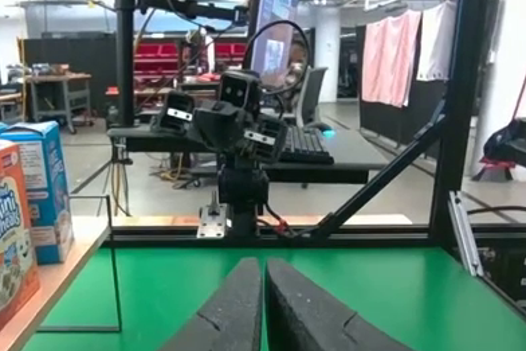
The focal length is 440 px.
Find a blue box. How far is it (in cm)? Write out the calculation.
Location: (35, 136)
Opposite edges: (26, 124), (66, 255)
Size in pixels = sqrt((66 - 26)**2 + (255 - 124)**2) = 137 px
Physical size ~ 12.5 cm
Distance = focal length * physical size / size in pixels = 440 * 12.5 / 137 = 40.1 cm
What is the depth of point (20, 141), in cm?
36.1
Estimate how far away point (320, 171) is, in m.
1.170
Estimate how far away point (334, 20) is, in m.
4.835
